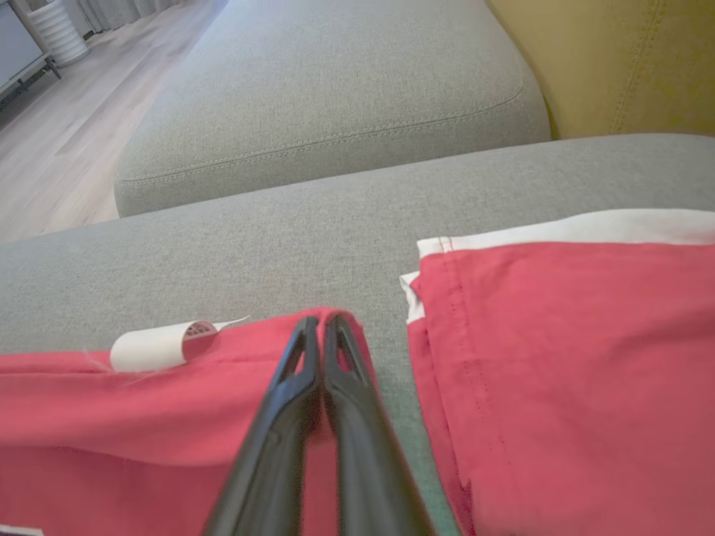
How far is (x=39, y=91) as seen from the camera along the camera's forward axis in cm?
218.8

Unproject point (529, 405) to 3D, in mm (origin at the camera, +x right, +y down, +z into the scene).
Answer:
(61, 49, 133)

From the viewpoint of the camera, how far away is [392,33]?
1.633 ft

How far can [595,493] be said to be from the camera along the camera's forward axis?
0.104m

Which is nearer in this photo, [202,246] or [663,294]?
[663,294]

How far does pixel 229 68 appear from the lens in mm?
529

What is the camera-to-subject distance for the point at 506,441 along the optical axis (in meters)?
0.125

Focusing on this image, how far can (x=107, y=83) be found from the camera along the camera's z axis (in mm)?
1941

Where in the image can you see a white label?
[156,345]

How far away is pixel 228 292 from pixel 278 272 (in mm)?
33

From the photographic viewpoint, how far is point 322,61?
47.3 cm

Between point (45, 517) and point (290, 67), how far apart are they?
1.661 ft

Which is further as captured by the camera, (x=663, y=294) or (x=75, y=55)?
(x=75, y=55)

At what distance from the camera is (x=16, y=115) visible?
6.493ft

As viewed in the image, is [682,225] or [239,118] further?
[239,118]

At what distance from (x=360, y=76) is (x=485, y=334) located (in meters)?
0.374

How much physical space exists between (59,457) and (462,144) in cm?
41.3

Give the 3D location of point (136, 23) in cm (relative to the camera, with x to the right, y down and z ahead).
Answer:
(-178.3, -199.1, 287.9)
